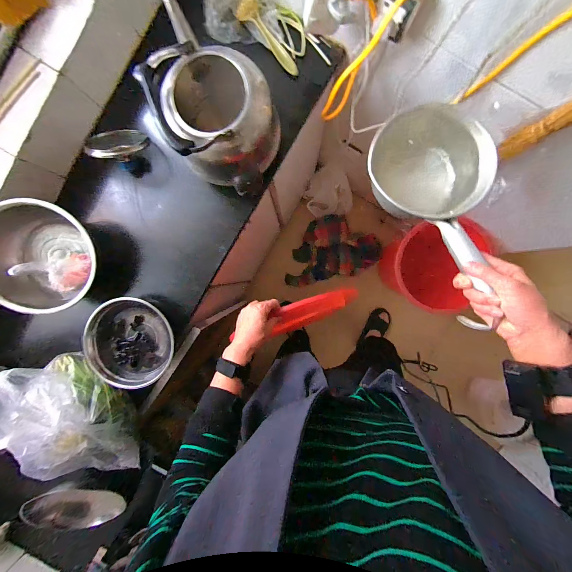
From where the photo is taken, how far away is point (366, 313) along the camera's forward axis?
4.761 feet

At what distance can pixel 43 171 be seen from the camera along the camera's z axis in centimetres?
61.0

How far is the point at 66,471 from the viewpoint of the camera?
56.0 centimetres

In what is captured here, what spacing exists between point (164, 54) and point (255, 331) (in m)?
0.513

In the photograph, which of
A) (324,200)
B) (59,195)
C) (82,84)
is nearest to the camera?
(82,84)

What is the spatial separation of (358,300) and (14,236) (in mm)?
1395

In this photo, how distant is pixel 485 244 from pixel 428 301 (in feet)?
0.936

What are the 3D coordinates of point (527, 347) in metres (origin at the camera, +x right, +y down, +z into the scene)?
(0.305, 0.077, 0.320)

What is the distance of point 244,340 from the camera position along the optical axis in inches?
18.85

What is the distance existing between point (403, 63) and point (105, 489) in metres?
1.329

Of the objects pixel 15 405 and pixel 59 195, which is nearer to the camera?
pixel 15 405

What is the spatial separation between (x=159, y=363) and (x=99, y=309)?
200mm

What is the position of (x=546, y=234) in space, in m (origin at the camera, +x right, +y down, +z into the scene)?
(0.785, -0.155, 0.762)

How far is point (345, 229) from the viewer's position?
53.88 inches

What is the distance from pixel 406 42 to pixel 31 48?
2.587 ft

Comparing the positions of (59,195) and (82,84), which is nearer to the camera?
(82,84)

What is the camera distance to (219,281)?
0.929m

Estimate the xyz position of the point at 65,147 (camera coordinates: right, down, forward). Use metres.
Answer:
(-0.551, -0.347, 0.631)

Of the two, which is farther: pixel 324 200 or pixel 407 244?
pixel 324 200

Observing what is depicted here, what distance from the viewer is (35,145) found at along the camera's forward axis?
578 mm

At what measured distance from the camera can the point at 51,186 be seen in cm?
63.5

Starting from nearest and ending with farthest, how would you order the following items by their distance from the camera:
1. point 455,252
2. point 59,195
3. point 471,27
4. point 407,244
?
point 455,252 < point 471,27 < point 59,195 < point 407,244

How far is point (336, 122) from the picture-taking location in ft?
3.608
